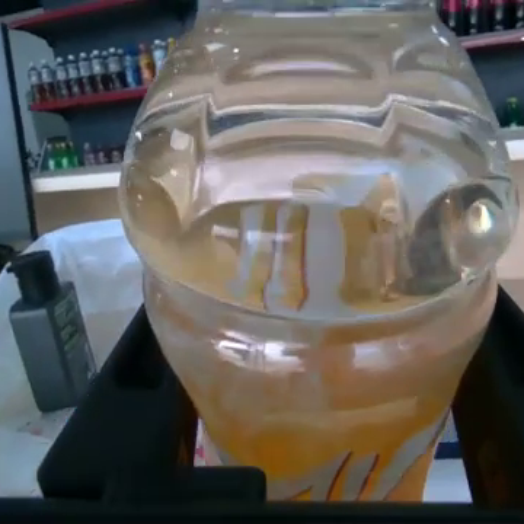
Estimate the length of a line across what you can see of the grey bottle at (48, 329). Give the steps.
True size ≈ 5.7 cm
Edge pixels: (15, 339), (82, 321)
Size in the image = √((82 − 15)² + (339 − 321)²) = 69 px
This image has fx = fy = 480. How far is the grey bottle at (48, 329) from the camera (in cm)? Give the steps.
Depth = focal length × true size ÷ size in the image = 480 × 5.7 ÷ 69 = 39.7 cm
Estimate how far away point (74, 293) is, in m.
0.441
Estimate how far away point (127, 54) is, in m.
1.910
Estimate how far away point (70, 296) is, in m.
0.431
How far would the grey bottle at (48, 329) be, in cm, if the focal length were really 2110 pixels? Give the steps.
Depth = focal length × true size ÷ size in the image = 2110 × 5.7 ÷ 69 = 174.3 cm
